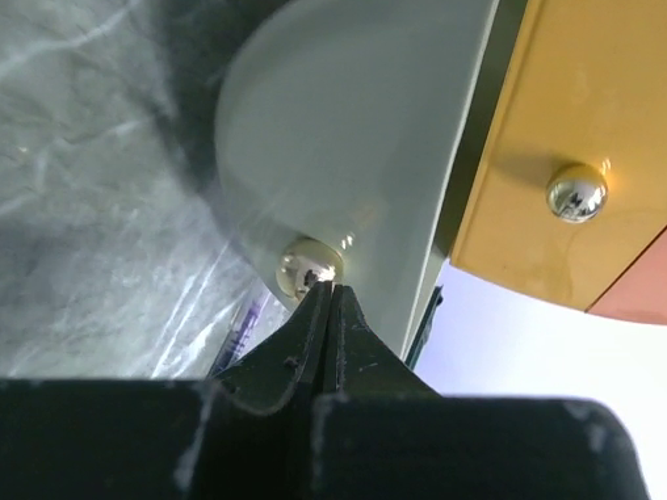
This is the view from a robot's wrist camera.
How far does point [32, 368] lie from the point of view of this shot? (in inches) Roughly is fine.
It's roughly 6in from the lens.

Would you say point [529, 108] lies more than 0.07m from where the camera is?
Yes.

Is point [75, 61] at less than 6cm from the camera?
No.

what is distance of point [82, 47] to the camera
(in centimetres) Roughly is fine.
Estimated at 13cm.

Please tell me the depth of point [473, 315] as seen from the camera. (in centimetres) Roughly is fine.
That's 93cm.

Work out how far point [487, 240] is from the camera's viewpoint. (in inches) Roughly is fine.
10in, roughly.

